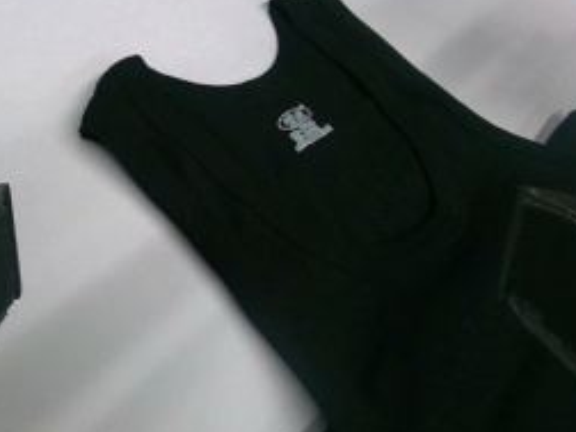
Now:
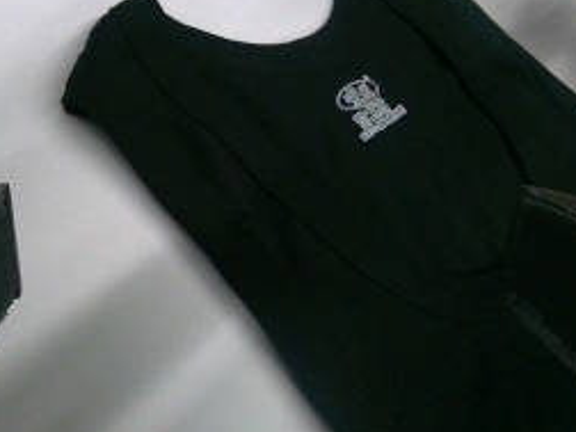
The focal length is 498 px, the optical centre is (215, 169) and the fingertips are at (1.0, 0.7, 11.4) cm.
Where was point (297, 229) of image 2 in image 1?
[248, 215]
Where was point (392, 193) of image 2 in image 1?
[318, 188]
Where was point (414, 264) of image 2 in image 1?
[335, 237]
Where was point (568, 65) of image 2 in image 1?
[469, 89]
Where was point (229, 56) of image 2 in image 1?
[197, 95]
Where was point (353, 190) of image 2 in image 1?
[289, 187]
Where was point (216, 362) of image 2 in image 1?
[195, 319]
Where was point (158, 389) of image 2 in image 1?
[146, 350]
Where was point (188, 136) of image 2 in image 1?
[168, 152]
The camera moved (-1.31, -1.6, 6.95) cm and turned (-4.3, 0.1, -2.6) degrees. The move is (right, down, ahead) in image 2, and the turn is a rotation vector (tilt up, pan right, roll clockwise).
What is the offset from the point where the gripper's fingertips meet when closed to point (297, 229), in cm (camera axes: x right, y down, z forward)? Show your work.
Same point in image 1: (248, 215)
Lens distortion: small
With the camera's turn undone = (248, 215) rotated by (4.3, -0.1, 2.6) degrees = (246, 179)
Shift in x = 246 - 297 = -51 px
Pixels from centre = 246 - 215 = 31 px
Depth = (focal length · move right - pixels from centre · move ahead) / shift = (498 · (-1.31) - 31 · 6.95) / (-51) = (-652.38 - 215.45) / (-51) = -867.83 / (-51) = 17.0 cm
Right of the camera = (x - centre x) · depth / focal length = (297 - 215) · 17.0 / 498 = 2.8 cm
Down from the camera = (y - centre y) · depth / focal length = (229 - 169) · 17.0 / 498 = 2.0 cm
Offset = (right, down, depth) - fingertips = (2.8, 2.0, 17.0) - (1.0, 0.7, 11.4) = (1.8, 1.3, 5.6) cm
Would the fingertips close on that exact spot? no
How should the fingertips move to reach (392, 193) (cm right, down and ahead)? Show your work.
Same point in image 1: (318, 188)
Lens distortion: small
With the camera's turn undone = (318, 188) rotated by (4.3, -0.1, 2.6) degrees = (317, 155)
Shift in x = 317 - 392 = -75 px
Pixels from centre = 317 - 215 = 102 px
Depth = (focal length · move right - pixels from centre · move ahead) / shift = (498 · (-1.31) - 102 · 6.95) / (-75) = (-652.38 - 708.9) / (-75) = -1361.28 / (-75) = 18.2 cm
Right of the camera = (x - centre x) · depth / focal length = (392 - 215) · 18.2 / 498 = 6.5 cm
Down from the camera = (y - centre y) · depth / focal length = (193 - 169) · 18.2 / 498 = 0.9 cm
Offset = (right, down, depth) - fingertips = (6.5, 0.9, 18.2) - (1.0, 0.7, 11.4) = (5.5, 0.2, 6.8) cm
Would the fingertips close on that exact spot? no
